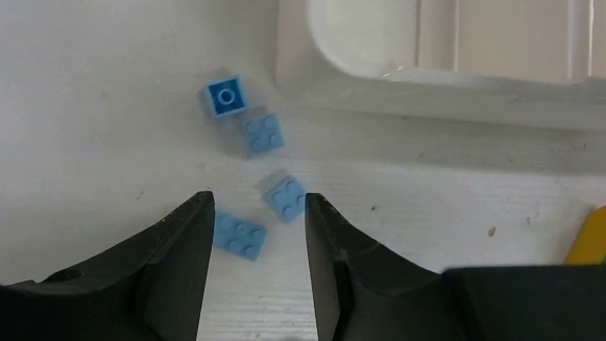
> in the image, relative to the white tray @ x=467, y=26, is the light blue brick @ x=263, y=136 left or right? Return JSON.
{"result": "left"}
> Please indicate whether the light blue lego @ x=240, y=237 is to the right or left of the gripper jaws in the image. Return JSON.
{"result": "left"}
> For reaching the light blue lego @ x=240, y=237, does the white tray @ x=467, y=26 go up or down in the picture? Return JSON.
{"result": "down"}
